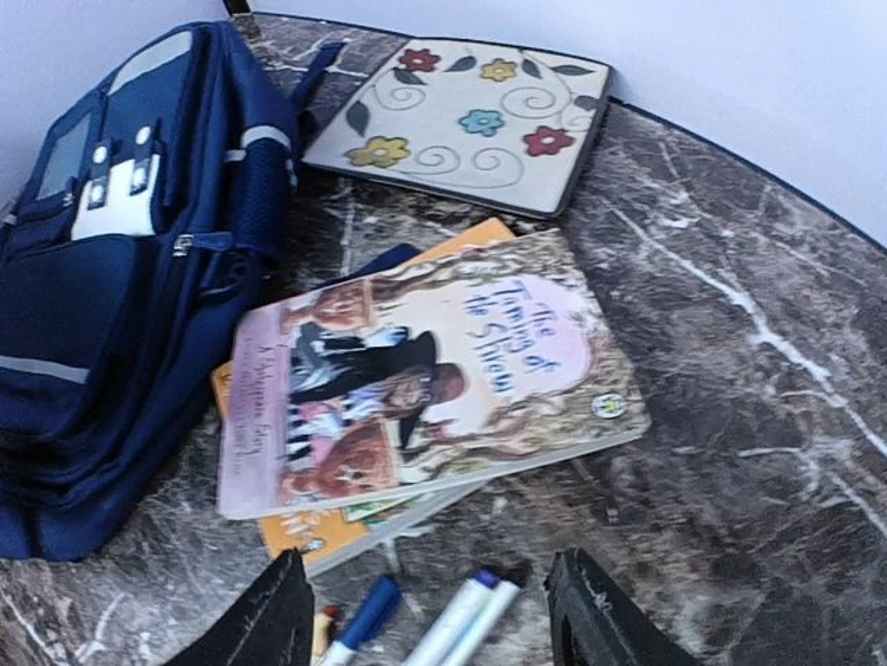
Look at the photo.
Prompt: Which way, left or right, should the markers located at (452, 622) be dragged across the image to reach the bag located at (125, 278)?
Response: left

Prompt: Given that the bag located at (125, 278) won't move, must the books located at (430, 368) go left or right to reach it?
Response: left

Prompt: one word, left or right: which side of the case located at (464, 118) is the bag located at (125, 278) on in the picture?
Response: left

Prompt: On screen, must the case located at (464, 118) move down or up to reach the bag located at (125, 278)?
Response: down

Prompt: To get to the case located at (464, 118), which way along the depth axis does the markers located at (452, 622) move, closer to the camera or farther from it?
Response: farther

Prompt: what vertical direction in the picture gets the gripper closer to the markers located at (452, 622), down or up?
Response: down

